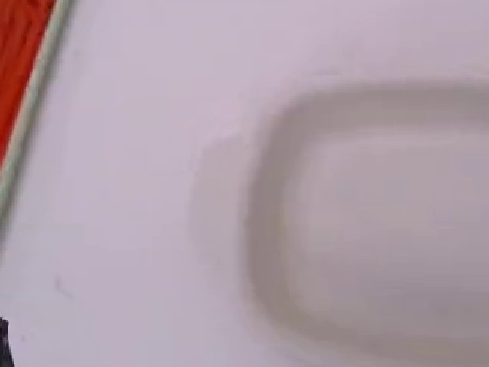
Operator: How far are the fingers' ends from the shallow white dish located at 437,232 (centimetres)? Reply in plain English.
Robot: Measured from the fingertips, the shallow white dish located at 437,232 is 21.9 centimeters away.
